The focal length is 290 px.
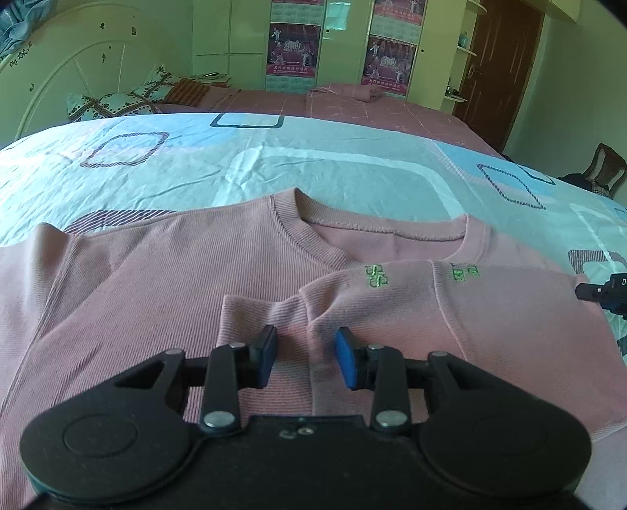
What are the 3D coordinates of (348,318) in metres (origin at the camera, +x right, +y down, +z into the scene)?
(0.023, 0.029, 0.157)

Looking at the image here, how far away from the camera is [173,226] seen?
207 millimetres

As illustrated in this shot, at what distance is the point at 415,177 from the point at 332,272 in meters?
0.208

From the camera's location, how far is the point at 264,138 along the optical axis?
0.345m

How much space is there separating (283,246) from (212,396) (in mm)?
144

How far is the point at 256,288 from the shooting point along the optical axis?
0.570ft

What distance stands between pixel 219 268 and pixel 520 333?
8.25 inches

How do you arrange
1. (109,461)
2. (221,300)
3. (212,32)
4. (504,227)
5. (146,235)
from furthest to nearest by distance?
(212,32) > (504,227) > (146,235) > (221,300) > (109,461)

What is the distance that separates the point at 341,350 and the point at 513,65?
3.526 metres

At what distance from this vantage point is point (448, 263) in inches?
7.84

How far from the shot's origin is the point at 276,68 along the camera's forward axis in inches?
73.04

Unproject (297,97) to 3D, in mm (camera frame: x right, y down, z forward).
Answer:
(-52, -974, 1486)

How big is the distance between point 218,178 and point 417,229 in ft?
0.633

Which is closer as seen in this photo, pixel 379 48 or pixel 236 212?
pixel 236 212

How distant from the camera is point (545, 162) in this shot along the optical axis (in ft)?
6.755

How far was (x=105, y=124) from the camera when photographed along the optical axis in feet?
1.211

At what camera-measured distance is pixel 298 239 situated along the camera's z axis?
210 mm

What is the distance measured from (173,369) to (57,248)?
7.10 inches

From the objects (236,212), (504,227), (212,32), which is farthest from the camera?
(212,32)

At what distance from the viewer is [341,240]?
21.8 cm

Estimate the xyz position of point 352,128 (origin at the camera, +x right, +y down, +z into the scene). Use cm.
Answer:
(7.0, -20.9, 40.3)

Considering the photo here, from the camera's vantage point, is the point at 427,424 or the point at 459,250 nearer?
the point at 427,424

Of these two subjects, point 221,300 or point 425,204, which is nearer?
point 221,300
